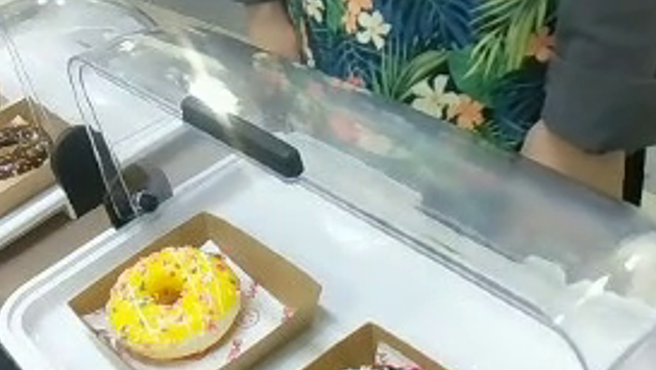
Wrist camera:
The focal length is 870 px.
the yellow donut depth estimate: 24in
the yellow donut width: 4in
